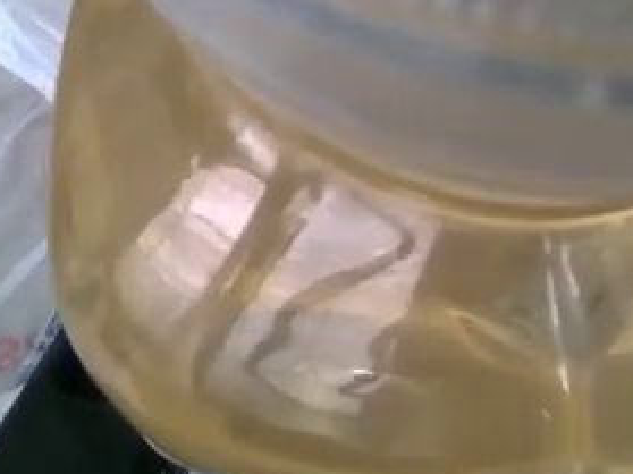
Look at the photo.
* **the spot at pixel x=39, y=30 distance from viewpoint:** 37.8 centimeters.
* **the spot at pixel x=3, y=32 distance from viewpoint:** 37.8 centimeters.
* **the spot at pixel x=37, y=60 distance from viewpoint:** 38.2 centimeters.
* **the spot at pixel x=1, y=14 distance from viewpoint:** 37.4 centimeters.
* **true distance the spot at pixel x=3, y=32 to the spot at pixel x=39, y=30:** 1.9 centimeters.
